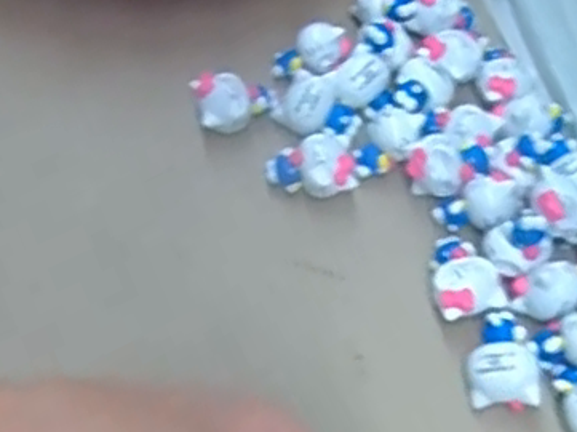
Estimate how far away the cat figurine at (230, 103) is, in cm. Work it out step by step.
Endpoints: (196, 101), (272, 101)
Real size ≈ 3.2 cm
Size in pixels = 272 − 196 = 76 px
Focal length ≈ 930 px
Depth = focal length × real size ÷ size in pixels = 930 × 3.2 ÷ 76 = 39.2 cm
